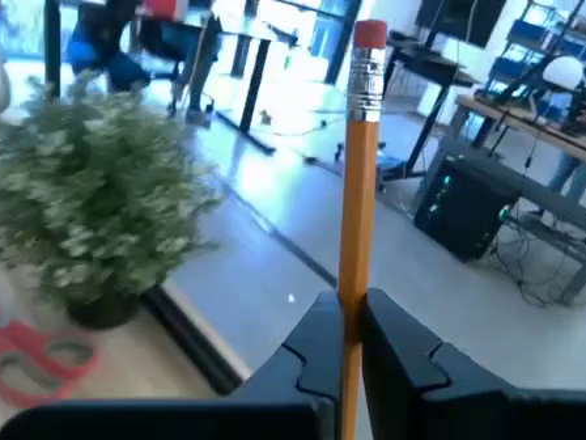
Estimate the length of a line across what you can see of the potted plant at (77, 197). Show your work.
Physical span ~ 15.3 cm
Edge pixels: (7, 265), (164, 115)
Span in the image = sqrt((164 - 7)**2 + (265 - 115)**2) = 217 px
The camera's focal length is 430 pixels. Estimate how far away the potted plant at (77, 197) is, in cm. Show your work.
Distance from the camera = focal length * physical span / span in the image = 430 * 15.3 / 217 = 30.3 cm
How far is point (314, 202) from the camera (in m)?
2.669
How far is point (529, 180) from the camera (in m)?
2.452
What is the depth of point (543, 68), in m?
2.564
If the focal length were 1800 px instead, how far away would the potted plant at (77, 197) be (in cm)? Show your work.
Distance from the camera = focal length * physical span / span in the image = 1800 * 15.3 / 217 = 126.9 cm
